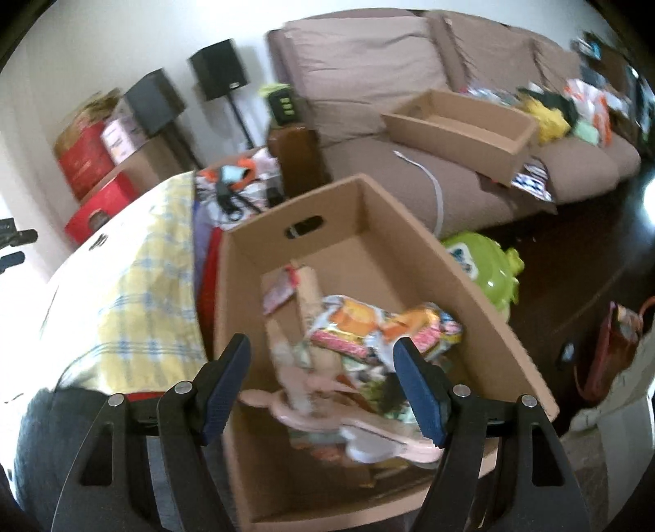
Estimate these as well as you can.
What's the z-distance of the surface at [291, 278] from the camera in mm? Maybe 357 mm.
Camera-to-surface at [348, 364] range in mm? It's 263 mm away.
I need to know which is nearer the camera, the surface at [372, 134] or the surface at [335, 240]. The surface at [335, 240] is in front.
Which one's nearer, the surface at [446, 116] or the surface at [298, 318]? The surface at [298, 318] is in front.
